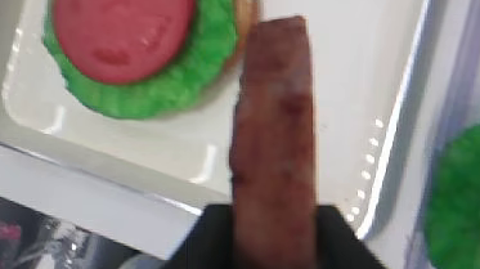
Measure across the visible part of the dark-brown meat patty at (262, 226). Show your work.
True span ≈ 1.3 cm
Edges: (233, 226), (315, 226)
Span in pixels = 315 - 233 = 82 px
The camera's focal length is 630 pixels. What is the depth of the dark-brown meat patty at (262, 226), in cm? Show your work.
Distance from the camera = focal length * true span / span in pixels = 630 * 1.3 / 82 = 10.0 cm
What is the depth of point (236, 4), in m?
0.338
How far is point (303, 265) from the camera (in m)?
0.099
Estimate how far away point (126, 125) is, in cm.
37.3
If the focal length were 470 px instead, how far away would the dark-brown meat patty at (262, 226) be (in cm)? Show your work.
Distance from the camera = focal length * true span / span in pixels = 470 * 1.3 / 82 = 7.5 cm
